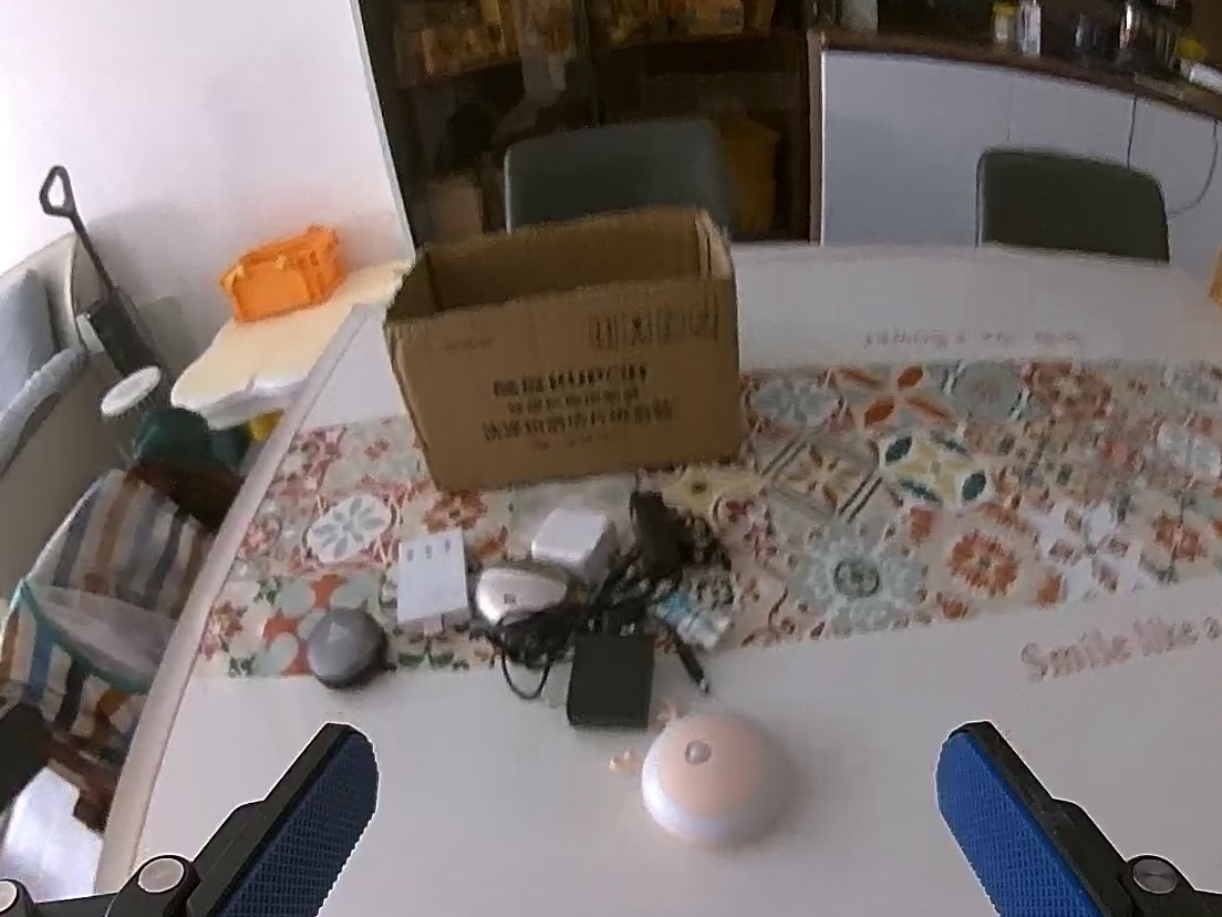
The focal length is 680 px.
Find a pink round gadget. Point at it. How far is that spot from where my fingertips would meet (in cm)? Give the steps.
Where the fingertips would meet: pixel (662, 724), depth ≈ 12.9 cm
Pink round gadget: pixel (715, 775), depth ≈ 30.2 cm
Ahead = object depth − fingertip depth = 30.2 − 12.9 = 17.3 cm
Right of the fingertips ≈ 2.6 cm
Down from the fingertips ≈ 7.4 cm
Distance = √(ahead² + right² + down²) = √(17.3² + 2.6² + 7.4²) = 19.0 cm
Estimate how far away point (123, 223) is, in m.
1.382
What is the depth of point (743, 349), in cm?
62.5
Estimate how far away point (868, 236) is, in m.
1.208
